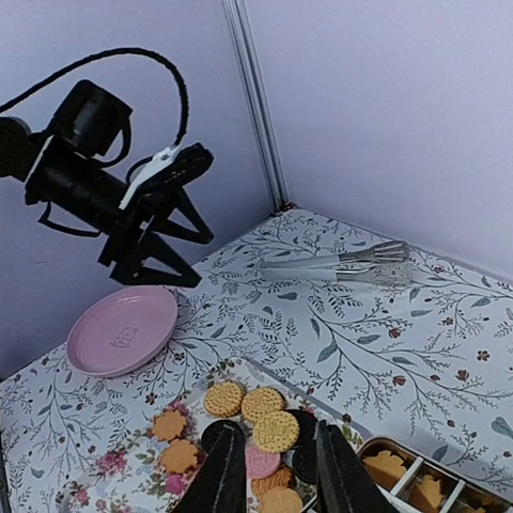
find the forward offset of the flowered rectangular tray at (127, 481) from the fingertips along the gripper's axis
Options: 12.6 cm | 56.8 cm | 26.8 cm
12.6 cm
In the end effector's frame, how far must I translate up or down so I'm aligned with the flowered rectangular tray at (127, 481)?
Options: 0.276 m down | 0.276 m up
0.276 m down
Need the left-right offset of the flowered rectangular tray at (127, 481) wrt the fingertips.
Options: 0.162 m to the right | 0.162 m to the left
0.162 m to the left
